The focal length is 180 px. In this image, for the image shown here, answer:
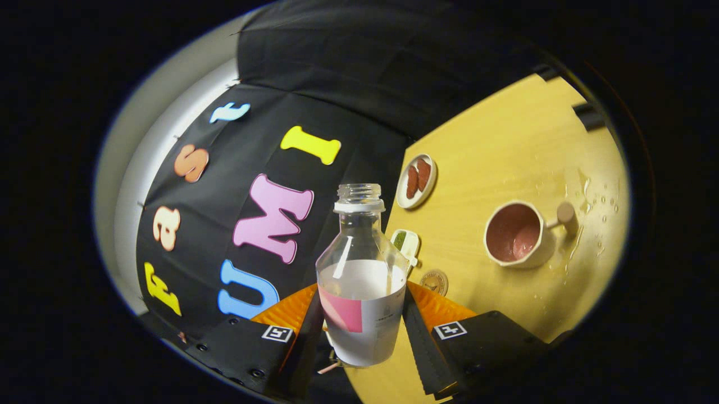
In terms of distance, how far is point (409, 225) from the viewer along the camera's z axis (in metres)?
0.585

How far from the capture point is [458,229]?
1.246 ft

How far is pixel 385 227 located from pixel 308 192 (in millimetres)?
370

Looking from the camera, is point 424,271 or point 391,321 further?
point 424,271

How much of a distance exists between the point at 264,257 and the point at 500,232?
2.440 feet

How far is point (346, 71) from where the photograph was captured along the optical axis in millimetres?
695

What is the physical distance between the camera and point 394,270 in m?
0.104

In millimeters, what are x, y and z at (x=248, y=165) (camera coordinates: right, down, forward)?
(-534, -228, 698)

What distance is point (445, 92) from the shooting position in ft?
2.239

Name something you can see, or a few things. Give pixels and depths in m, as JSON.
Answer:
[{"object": "wooden table", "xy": [505, 151], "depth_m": 0.300}]

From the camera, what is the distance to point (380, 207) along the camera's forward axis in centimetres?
11.3

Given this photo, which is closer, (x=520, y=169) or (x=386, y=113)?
(x=520, y=169)

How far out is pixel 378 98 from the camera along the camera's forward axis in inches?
32.98

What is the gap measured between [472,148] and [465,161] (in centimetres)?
4.8

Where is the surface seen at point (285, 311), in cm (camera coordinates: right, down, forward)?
(-4.9, 7.2, 8.9)

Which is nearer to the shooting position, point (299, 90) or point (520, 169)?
point (520, 169)

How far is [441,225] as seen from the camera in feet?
1.449

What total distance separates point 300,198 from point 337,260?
0.686m
